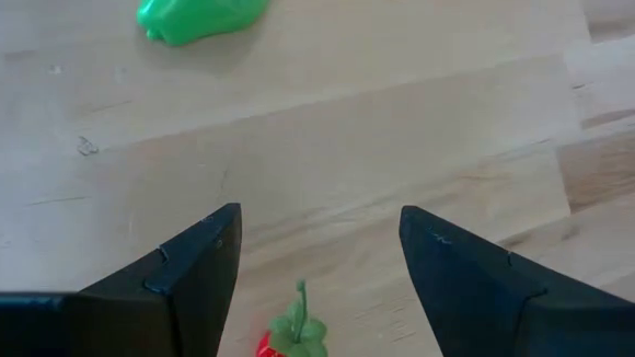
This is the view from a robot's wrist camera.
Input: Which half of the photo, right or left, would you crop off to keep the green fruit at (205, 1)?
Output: Right.
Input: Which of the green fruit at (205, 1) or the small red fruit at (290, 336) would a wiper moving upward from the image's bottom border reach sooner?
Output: The small red fruit.
